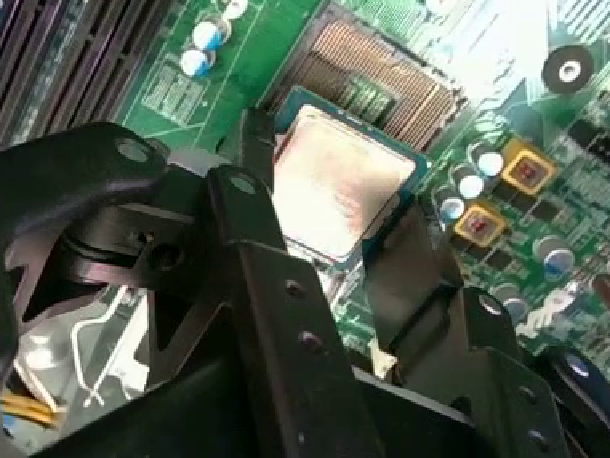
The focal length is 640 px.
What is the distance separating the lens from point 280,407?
0.069 meters

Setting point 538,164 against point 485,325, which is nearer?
point 485,325

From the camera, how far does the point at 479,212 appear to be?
167 millimetres

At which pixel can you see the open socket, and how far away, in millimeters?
(378,69), 154 millimeters

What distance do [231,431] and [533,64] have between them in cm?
12.4

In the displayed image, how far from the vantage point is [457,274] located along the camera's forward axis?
13.3cm

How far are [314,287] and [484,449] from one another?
0.032 meters

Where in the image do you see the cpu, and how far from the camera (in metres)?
(338, 175), 0.155 metres

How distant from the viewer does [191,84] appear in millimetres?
157

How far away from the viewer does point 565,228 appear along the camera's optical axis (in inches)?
7.07

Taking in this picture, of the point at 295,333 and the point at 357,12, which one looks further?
the point at 357,12

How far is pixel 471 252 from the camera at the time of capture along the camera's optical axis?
183 millimetres

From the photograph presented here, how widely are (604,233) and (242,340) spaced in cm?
13.6

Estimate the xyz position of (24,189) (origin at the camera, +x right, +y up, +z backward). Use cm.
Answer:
(-3.8, 0.5, -8.5)

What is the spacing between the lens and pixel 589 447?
112 mm

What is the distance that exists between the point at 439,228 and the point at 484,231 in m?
0.028

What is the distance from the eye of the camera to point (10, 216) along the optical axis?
79 millimetres

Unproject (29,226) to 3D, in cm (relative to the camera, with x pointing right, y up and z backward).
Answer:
(-3.6, 0.0, -8.1)

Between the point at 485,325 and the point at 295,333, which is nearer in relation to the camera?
the point at 295,333
